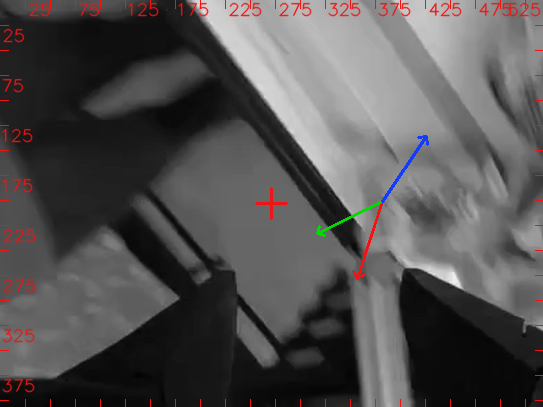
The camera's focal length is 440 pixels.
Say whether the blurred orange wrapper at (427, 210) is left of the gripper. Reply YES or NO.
NO

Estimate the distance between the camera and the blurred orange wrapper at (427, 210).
217 mm

